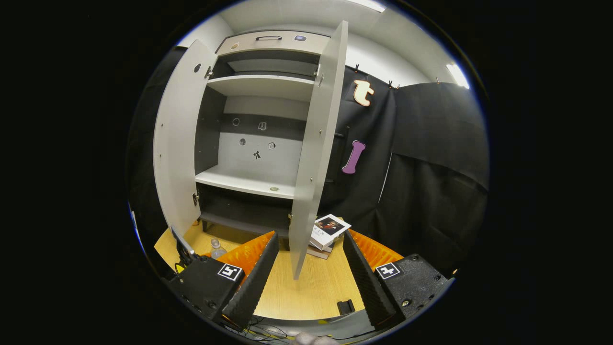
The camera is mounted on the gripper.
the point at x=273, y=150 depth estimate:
71.5 centimeters
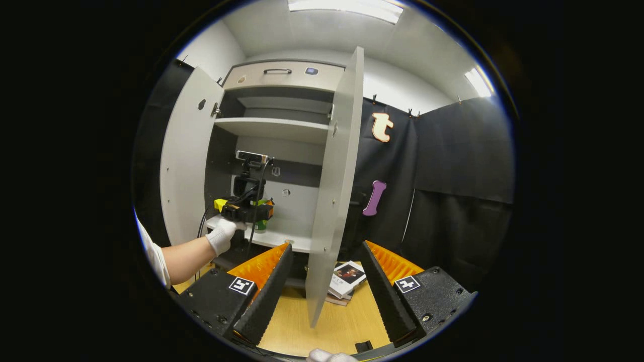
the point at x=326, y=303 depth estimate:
48.4 centimeters
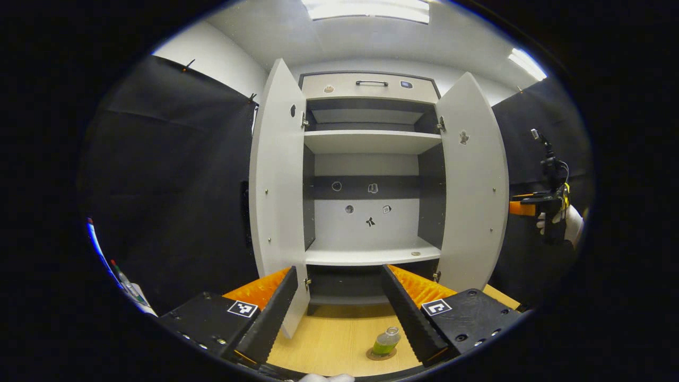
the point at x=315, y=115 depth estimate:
63.3 centimeters
